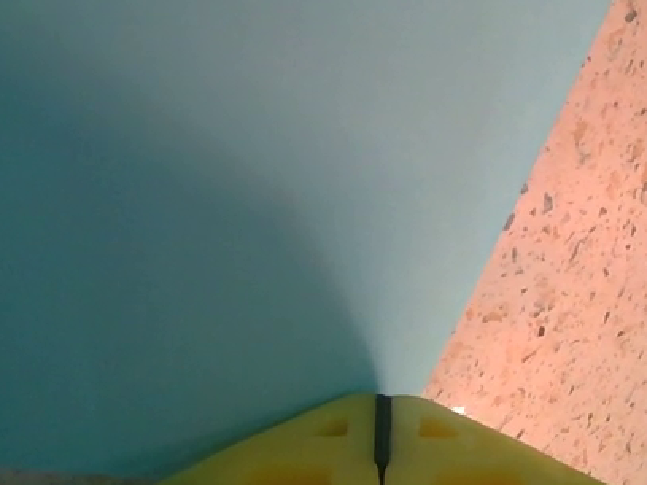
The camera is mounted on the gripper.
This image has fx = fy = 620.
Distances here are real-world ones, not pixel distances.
point-to-point distance pixel (495, 264)–pixel (391, 390): 27 millimeters
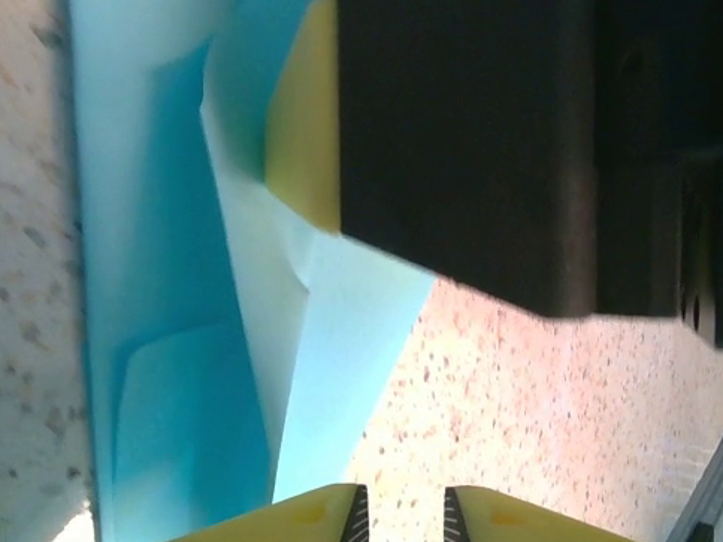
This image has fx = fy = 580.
point-to-point distance pixel (695, 5)–pixel (590, 300): 34 millimeters
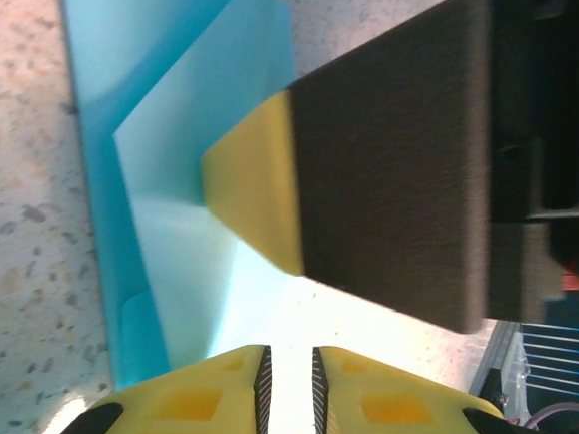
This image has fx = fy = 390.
point-to-point distance pixel (333, 297)–pixel (27, 342): 128 millimeters
